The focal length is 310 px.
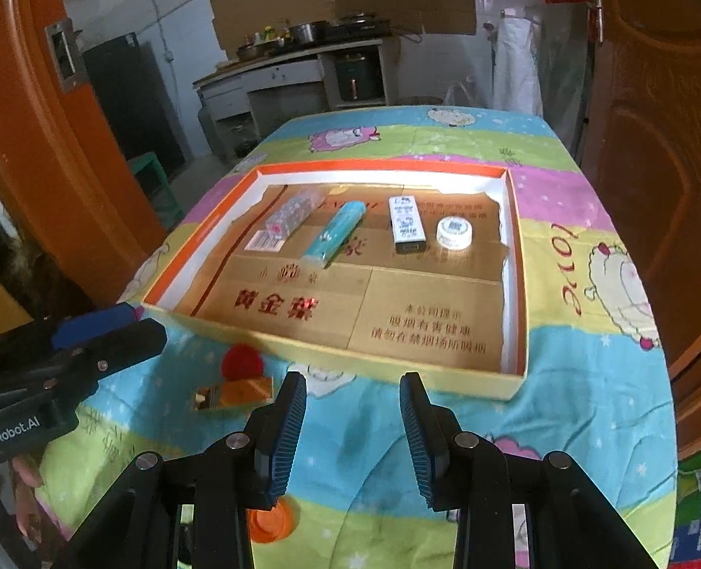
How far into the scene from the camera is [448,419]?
8.8cm

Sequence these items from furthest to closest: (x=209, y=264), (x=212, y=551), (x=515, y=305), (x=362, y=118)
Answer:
(x=362, y=118)
(x=209, y=264)
(x=515, y=305)
(x=212, y=551)

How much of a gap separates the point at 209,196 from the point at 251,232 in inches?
6.21

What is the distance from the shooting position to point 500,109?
1.17 m

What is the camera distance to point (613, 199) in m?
0.62

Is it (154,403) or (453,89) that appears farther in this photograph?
(453,89)

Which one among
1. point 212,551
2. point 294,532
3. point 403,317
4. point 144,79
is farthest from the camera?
point 144,79

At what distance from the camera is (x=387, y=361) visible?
16.2 cm

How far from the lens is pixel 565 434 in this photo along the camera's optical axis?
139mm

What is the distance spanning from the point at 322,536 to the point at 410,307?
0.528 feet

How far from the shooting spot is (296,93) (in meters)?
1.75

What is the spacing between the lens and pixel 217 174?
2.13 meters

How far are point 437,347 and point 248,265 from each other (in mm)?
183

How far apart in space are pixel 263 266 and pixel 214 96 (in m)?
1.94

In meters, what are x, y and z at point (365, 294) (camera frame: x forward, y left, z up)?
(0.235, -0.011, -0.008)

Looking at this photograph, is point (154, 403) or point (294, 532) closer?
point (294, 532)

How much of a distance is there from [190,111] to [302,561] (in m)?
3.02

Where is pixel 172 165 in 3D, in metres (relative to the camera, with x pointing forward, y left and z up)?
(2.358, 1.597, 1.084)

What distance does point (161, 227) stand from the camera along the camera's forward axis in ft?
1.22

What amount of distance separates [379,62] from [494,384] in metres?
1.75

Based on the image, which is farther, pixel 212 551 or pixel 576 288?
pixel 576 288

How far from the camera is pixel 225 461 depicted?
2.62 inches

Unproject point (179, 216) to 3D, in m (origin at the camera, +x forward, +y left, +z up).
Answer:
(1.609, 0.992, 0.404)
